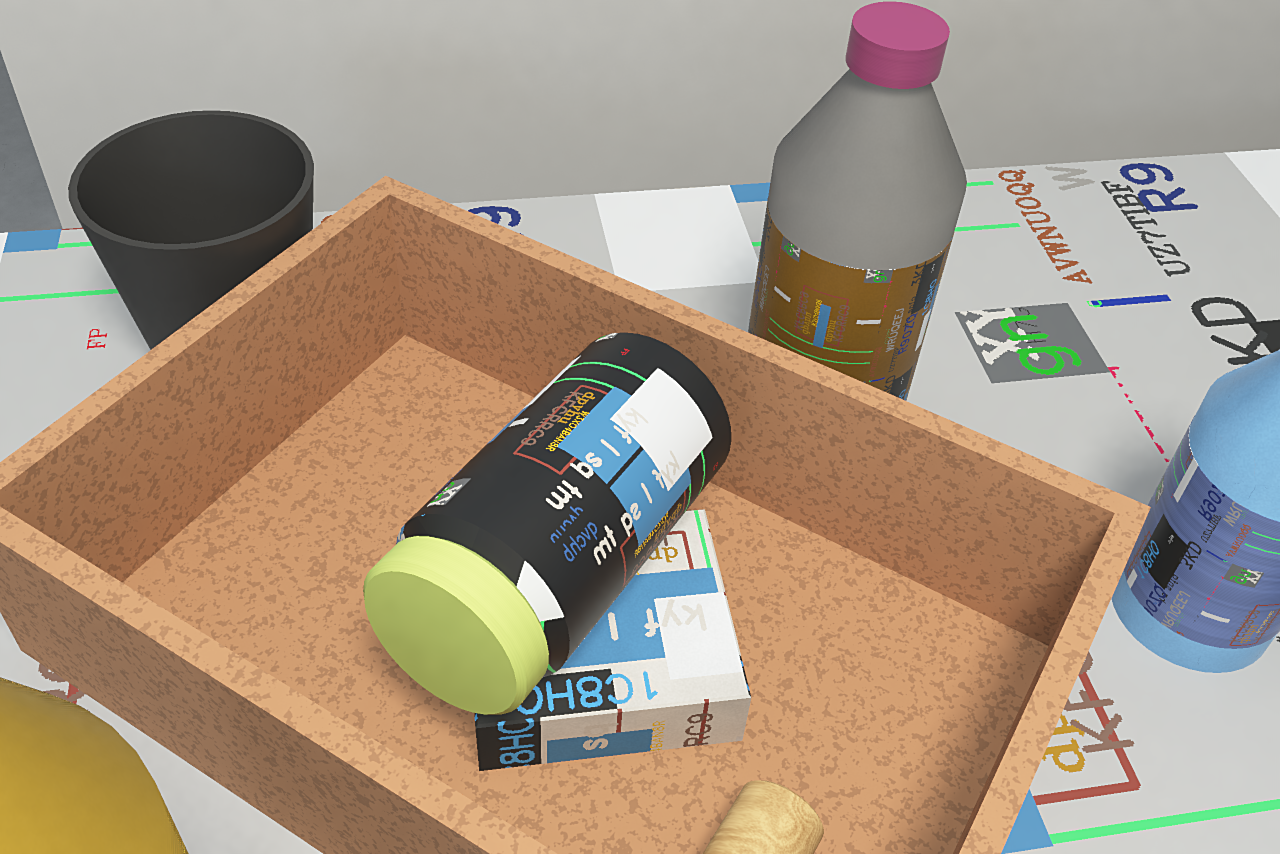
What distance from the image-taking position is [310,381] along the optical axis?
1.598ft

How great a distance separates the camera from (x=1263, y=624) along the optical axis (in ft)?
1.37

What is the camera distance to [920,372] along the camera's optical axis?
53.7 centimetres

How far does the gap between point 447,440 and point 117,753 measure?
12.08 inches

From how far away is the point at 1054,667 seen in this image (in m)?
0.35

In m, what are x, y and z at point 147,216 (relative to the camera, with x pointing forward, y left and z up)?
(0.500, 0.195, 0.083)

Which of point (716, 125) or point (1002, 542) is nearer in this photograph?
point (1002, 542)

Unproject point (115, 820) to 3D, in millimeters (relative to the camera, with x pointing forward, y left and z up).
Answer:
(176, 73, -55)

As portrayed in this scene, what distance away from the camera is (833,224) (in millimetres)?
409

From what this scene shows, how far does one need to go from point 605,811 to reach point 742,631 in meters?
0.08

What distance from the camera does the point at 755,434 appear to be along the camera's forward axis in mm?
453

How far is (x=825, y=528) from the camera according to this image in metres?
0.46

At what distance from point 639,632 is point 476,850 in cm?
11.0

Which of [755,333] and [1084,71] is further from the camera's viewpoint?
[1084,71]

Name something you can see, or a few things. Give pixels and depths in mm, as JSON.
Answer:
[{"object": "jar", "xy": [548, 523], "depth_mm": 356}]

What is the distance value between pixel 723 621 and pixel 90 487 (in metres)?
0.21

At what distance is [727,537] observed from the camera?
18.34 inches
